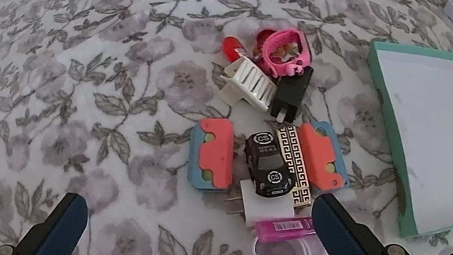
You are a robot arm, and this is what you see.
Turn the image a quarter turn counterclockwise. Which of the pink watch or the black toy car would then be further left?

the pink watch

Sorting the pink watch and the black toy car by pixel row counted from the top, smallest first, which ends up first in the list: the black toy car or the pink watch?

the pink watch

